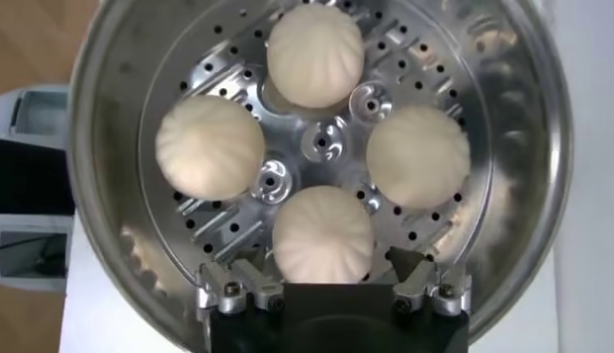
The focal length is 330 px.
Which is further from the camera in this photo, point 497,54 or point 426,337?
point 497,54

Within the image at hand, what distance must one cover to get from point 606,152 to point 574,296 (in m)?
0.181

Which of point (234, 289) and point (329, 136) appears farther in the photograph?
point (329, 136)

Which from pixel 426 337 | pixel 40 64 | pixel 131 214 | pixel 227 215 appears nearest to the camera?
pixel 426 337

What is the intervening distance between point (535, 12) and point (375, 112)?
0.397 ft

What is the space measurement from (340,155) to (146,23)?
16.5cm

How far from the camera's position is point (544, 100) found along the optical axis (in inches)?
8.11

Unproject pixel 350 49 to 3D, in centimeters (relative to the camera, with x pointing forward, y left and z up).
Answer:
(23.6, -3.1, 9.1)

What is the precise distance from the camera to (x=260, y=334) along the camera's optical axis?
0.129 metres

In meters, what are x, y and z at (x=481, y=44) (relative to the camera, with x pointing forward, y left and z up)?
(0.240, -0.129, 0.097)

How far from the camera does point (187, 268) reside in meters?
0.238

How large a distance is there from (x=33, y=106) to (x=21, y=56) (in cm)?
39.4

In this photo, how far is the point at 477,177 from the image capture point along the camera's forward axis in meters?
0.256

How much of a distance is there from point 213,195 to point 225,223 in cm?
3.1

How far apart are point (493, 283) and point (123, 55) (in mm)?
275

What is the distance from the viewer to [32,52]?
119.2 cm

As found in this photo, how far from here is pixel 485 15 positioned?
22.0 cm

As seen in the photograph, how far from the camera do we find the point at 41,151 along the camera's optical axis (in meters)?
0.805

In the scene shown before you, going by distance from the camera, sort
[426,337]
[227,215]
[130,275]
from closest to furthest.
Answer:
[426,337], [130,275], [227,215]

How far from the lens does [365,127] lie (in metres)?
0.267

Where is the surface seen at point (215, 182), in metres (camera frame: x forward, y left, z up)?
(0.225, 0.063, -0.004)

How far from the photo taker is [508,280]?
195 millimetres

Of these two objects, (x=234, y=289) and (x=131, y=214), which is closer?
(x=234, y=289)
